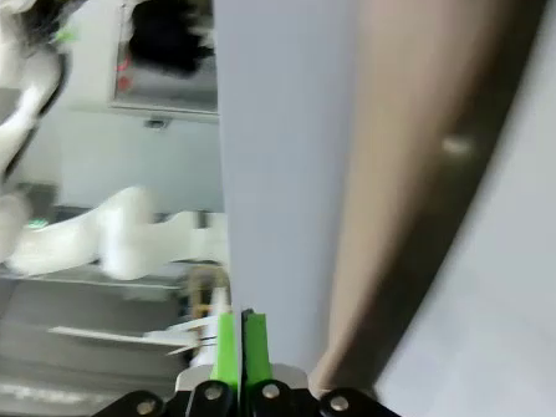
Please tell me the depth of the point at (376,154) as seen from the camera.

Around 34.7 centimetres.

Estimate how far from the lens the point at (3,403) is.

Around 272.4 centimetres.

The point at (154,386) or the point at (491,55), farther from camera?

The point at (154,386).

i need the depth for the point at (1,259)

Around 87.5 centimetres.

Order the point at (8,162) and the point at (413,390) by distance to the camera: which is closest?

The point at (413,390).

